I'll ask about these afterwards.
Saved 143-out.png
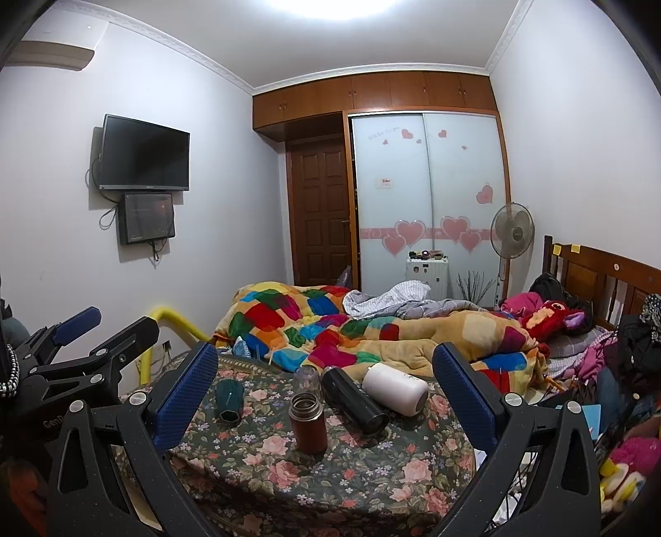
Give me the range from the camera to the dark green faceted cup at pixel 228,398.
490 millimetres

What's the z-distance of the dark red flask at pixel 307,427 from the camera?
369 millimetres

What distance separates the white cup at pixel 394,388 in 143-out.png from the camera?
467 millimetres

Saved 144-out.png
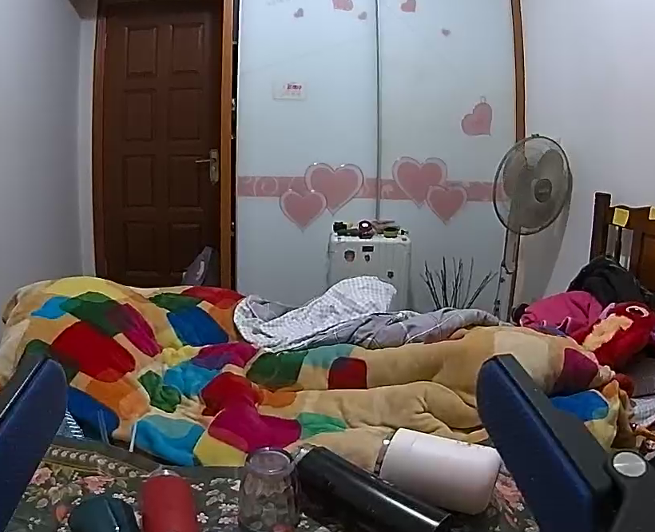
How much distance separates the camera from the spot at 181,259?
3000 millimetres

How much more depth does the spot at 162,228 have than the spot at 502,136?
517 millimetres

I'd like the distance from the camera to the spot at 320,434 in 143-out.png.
384 millimetres

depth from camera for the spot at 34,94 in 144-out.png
2117 millimetres

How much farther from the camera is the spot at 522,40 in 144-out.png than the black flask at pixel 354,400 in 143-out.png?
1854 millimetres

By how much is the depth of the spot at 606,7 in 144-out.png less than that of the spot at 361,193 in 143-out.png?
769 millimetres

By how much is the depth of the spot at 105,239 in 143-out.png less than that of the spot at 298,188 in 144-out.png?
1384 millimetres

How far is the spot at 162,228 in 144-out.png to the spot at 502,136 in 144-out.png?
2082 millimetres

